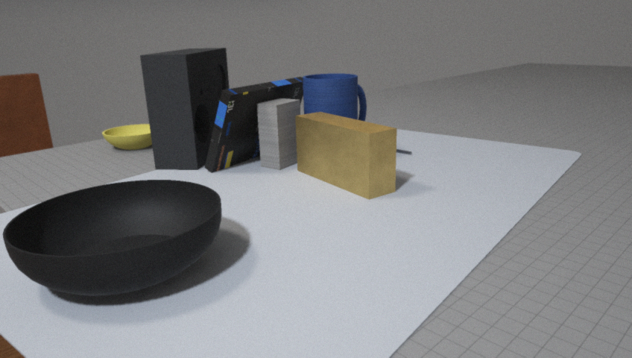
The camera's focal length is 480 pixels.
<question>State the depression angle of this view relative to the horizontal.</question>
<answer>18 degrees</answer>
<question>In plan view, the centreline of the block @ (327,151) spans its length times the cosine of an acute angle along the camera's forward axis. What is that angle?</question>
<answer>35 degrees</answer>
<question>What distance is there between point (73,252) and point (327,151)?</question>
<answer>273 mm</answer>
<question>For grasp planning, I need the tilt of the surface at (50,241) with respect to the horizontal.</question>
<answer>51 degrees</answer>
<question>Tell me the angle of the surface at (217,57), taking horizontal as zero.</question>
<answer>90 degrees</answer>
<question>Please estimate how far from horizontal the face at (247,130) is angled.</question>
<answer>67 degrees</answer>
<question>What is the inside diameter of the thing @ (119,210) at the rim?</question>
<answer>145 mm</answer>
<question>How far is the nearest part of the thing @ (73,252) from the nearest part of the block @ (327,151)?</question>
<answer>165 mm</answer>
